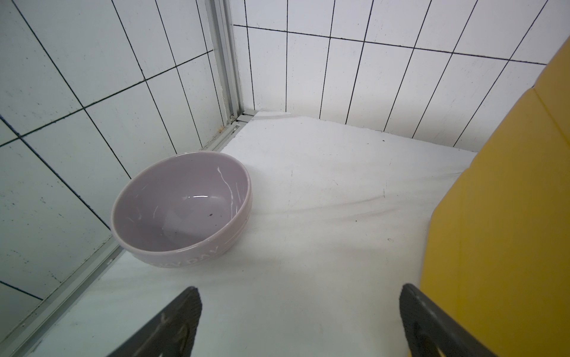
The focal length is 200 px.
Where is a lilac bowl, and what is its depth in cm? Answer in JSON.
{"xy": [181, 212], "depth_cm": 21.8}
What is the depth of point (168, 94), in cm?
31.1
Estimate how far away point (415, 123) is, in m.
0.381
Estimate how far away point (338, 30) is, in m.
0.331
